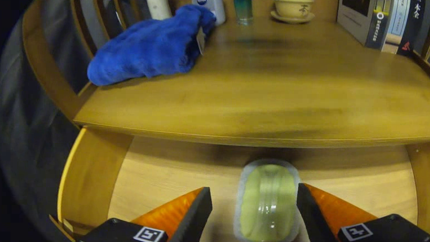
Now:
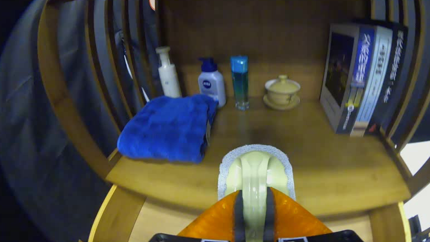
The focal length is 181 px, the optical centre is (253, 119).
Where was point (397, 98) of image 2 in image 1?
[428, 20]
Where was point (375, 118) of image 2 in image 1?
[408, 36]
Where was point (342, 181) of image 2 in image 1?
[392, 95]
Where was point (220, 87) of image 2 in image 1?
[218, 3]
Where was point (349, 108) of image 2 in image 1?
[378, 16]
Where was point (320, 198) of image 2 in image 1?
[371, 113]
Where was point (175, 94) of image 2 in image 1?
[164, 16]
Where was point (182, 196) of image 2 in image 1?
[156, 119]
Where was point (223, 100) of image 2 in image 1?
[222, 18]
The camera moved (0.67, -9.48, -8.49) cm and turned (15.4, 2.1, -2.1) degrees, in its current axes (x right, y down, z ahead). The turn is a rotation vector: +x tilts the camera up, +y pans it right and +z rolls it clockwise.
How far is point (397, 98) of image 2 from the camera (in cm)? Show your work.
Same point in image 1: (428, 20)
Lens distortion: too large to triangulate
Depth ≈ 27.2 cm
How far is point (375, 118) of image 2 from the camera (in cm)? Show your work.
Same point in image 1: (408, 36)
Lens distortion: too large to triangulate
Depth ≈ 31.9 cm
